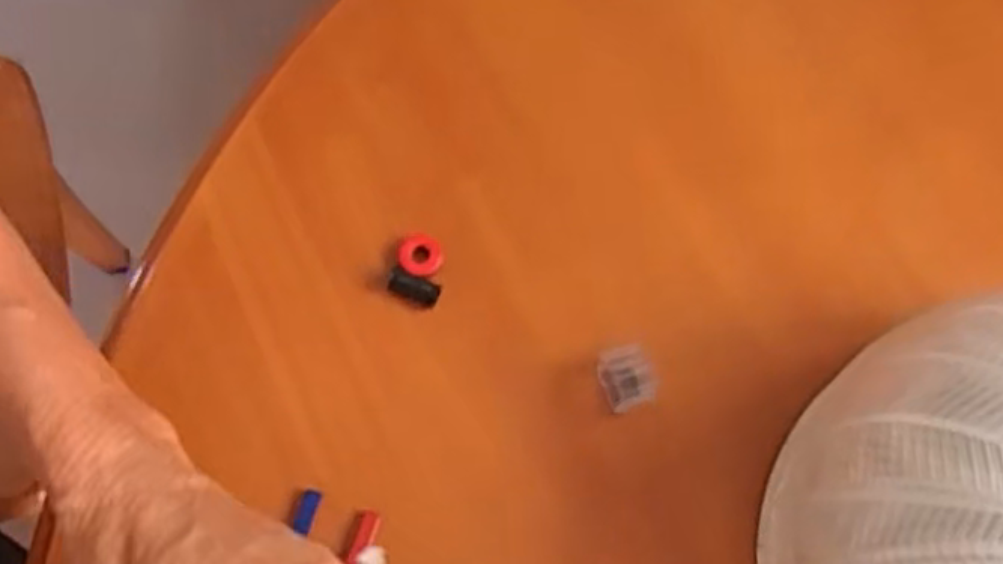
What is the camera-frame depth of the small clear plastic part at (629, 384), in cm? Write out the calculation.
Edges: (625, 345), (625, 413)
True size across the line of sight ≈ 3.2 cm
Apparent size = 413 − 345 = 68 px
Focal length ≈ 1020 px
Depth = focal length × true size ÷ apparent size = 1020 × 3.2 ÷ 68 = 48.0 cm
